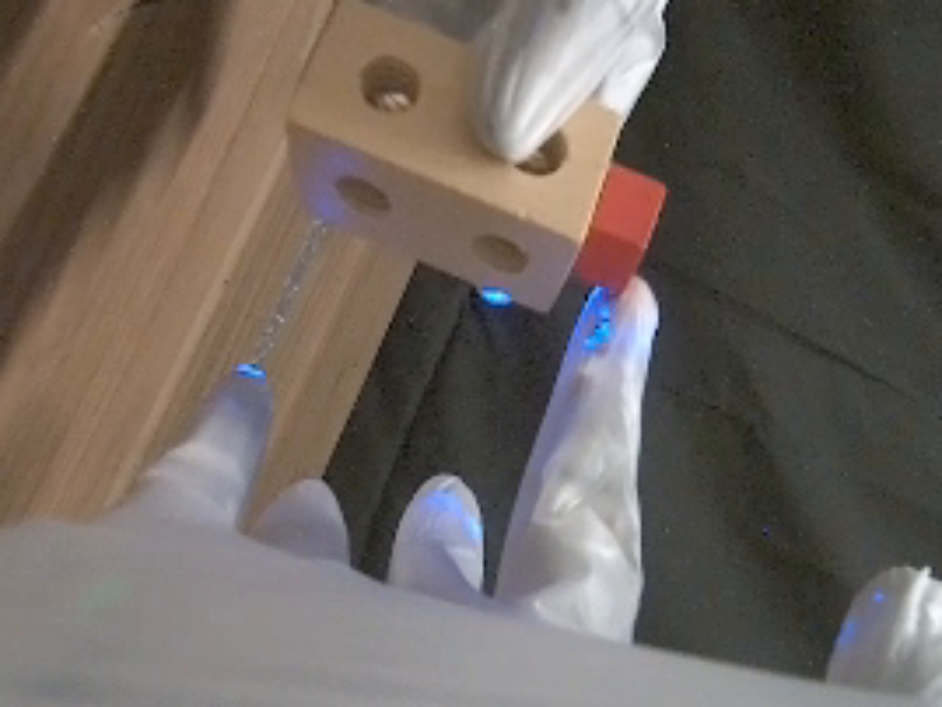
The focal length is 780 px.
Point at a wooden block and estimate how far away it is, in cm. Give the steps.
Pixel: (404, 180)
Edges: (299, 92), (590, 215)
Size in the image = sqrt((590 - 299)^2 + (215 - 92)^2) = 316 px
Physical size ≈ 6.3 cm
Depth = focal length * physical size / size in the image = 780 * 6.3 / 316 = 15.6 cm
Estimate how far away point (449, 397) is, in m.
0.66
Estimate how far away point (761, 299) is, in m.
0.70
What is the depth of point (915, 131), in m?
0.74
